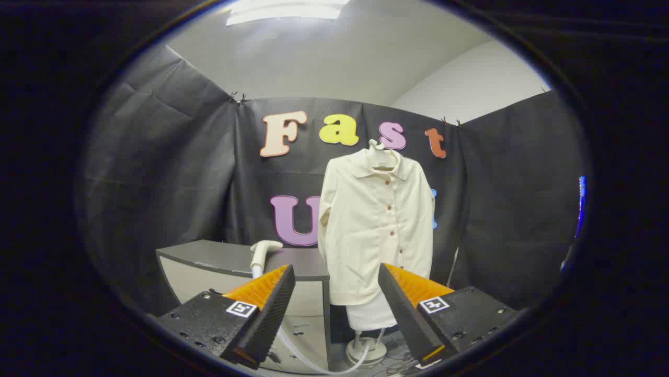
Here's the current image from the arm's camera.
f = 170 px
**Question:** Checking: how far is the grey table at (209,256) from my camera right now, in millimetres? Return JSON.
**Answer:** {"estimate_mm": 371}

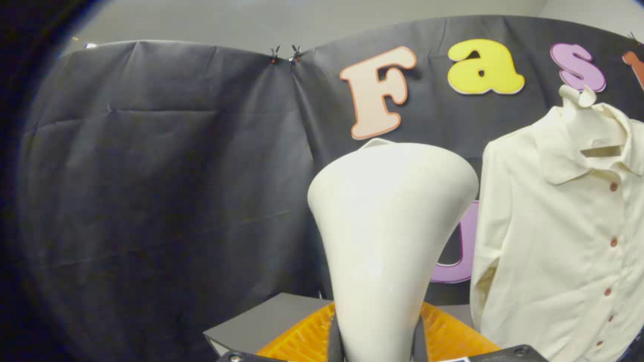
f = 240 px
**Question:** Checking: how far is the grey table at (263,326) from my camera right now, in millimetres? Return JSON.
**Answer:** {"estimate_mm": 438}

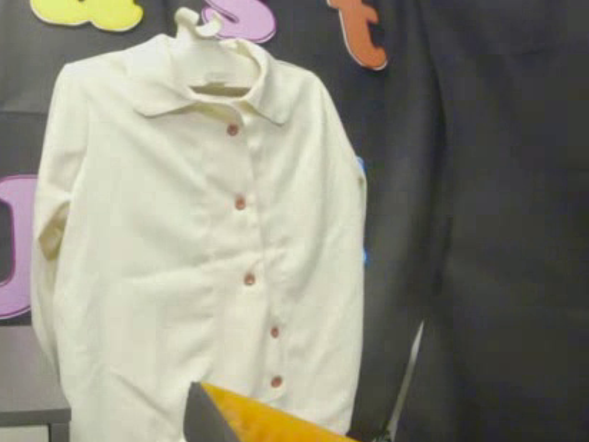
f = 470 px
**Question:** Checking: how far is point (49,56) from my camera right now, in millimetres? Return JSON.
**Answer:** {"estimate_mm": 715}

